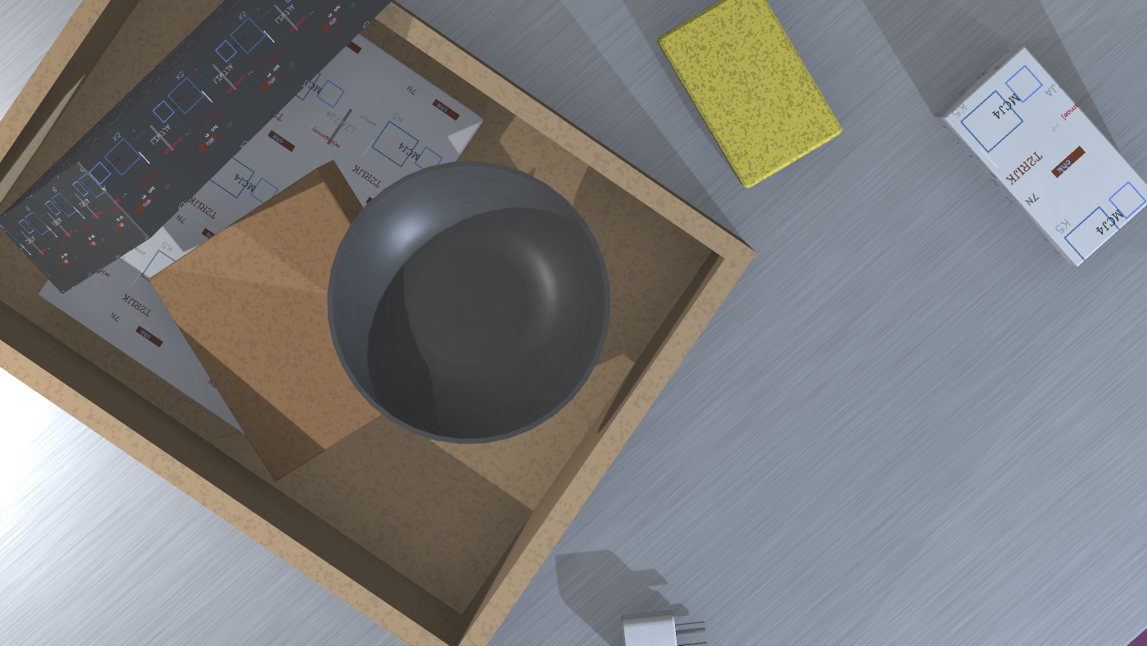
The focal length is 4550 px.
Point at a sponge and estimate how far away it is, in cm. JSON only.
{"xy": [750, 87], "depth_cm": 275.1}
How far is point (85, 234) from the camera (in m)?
2.56
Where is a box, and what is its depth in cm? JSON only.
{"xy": [274, 320], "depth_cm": 270.6}
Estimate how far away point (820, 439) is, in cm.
279.0
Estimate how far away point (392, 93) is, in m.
2.75
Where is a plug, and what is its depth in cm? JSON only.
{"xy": [657, 630], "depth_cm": 276.5}
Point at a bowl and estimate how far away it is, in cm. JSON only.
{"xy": [469, 302], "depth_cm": 266.9}
